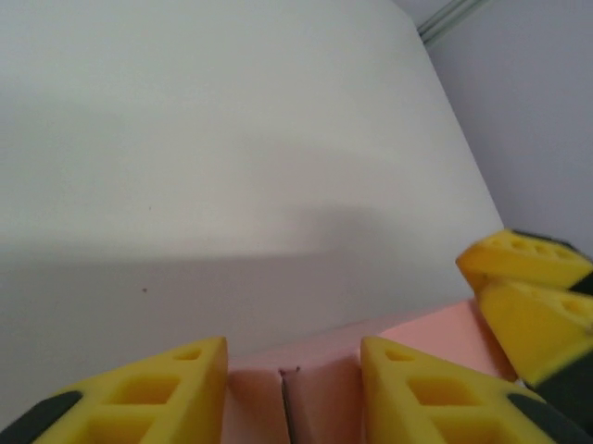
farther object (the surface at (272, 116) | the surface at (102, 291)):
the surface at (272, 116)
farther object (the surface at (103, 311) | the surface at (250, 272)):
the surface at (250, 272)
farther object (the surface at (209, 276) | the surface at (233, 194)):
the surface at (233, 194)
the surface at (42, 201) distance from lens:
14.9 cm
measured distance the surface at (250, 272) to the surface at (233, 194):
4.9 cm
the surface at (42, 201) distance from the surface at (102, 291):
4.5 cm
